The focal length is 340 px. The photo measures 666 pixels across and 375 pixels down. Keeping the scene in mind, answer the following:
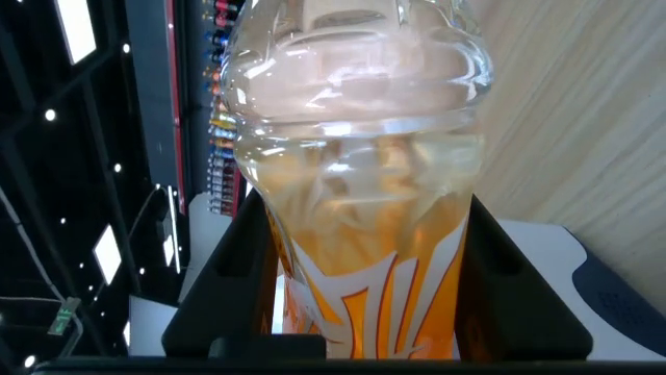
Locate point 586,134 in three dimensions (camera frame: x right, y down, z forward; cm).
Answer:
(13.3, -2.8, 18.0)

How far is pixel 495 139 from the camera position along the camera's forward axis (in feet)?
0.843

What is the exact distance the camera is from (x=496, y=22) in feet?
0.909

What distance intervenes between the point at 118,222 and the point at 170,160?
2030 millimetres

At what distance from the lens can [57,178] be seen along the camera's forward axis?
284.3 cm

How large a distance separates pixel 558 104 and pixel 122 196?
421.3cm

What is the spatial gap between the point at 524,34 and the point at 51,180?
3544 millimetres

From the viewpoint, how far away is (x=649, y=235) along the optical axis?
14.3cm

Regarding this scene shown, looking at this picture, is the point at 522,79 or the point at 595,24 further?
the point at 522,79

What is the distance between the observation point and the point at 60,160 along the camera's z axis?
2850 mm

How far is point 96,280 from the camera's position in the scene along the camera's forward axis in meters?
3.488

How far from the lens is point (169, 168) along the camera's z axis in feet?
7.344

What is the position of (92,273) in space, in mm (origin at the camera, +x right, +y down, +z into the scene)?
(-2421, 855, 3421)

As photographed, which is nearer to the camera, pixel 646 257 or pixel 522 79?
pixel 646 257

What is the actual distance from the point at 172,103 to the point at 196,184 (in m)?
0.610

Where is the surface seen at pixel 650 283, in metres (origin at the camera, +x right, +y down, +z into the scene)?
(0.130, 0.039, 0.140)

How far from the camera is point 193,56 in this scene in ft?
5.758

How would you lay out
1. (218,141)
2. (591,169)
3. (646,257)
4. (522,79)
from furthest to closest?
(218,141) > (522,79) > (591,169) > (646,257)

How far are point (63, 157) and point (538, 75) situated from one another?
11.744 ft

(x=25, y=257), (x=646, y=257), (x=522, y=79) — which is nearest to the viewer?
(x=646, y=257)

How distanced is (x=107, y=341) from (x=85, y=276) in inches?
38.74

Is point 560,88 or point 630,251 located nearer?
point 630,251

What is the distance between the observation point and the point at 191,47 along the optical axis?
1725 mm
